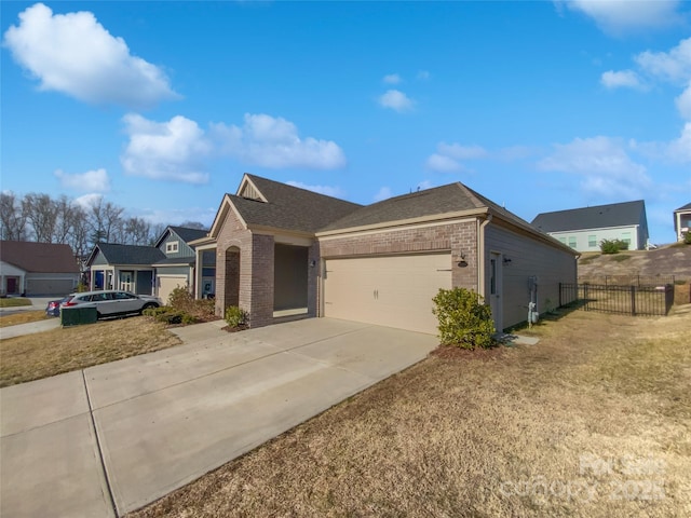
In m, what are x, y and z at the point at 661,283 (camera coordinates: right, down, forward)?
(22.61, 1.74, 21.52)

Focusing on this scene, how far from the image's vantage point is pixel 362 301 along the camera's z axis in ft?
35.1

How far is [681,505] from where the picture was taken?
251cm

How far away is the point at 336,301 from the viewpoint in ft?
38.3

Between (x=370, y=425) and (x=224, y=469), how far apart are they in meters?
1.78

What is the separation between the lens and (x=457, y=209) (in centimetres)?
818

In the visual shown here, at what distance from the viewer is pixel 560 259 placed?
16031 millimetres

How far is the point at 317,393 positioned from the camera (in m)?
5.06

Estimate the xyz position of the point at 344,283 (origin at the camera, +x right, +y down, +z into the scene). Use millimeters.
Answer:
(-20, 920, 11375)

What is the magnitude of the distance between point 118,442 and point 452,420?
4.34m

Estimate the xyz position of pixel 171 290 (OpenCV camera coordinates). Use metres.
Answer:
(-12.20, 2.23, 21.03)

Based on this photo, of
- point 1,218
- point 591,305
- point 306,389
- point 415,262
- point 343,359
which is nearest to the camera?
point 306,389

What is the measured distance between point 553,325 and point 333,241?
8164mm

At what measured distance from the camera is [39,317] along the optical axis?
17312mm

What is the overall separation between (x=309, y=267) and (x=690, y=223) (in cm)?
5013

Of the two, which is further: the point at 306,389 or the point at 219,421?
the point at 306,389

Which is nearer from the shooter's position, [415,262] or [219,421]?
[219,421]

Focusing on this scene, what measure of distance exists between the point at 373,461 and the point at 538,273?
1182cm

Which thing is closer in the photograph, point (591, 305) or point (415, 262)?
point (415, 262)

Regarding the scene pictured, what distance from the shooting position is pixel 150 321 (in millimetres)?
12594

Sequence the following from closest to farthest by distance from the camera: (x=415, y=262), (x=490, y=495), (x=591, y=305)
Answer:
(x=490, y=495), (x=415, y=262), (x=591, y=305)

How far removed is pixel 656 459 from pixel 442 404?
222cm

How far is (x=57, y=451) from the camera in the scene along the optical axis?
3.75 meters
